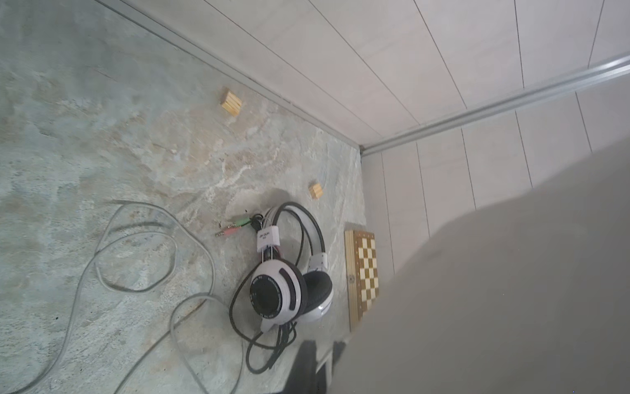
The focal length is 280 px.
[request] is point (312, 252) nearer to camera compared to point (8, 103)
True or false?
[reply] false
[request] How far does the camera sit from point (107, 377)? Tell me briefly.
[reply] The depth is 32.3 centimeters.
[request] Guess how far point (52, 352) is from the lens. Tell me briefly.
[reply] I'd say 29.2 centimeters.
[request] How much farther into the scene does point (454, 175) lie than point (76, 28)? Tell me briefly.
[reply] Just about 43.6 centimeters.
[request] Find the distance between point (8, 103) and point (312, 252). Tell me briefly.
[reply] ~50.1 centimeters
[request] How far is point (106, 338) from where the picture was taken? Tell me briefly.
[reply] It's about 32.9 centimeters away.
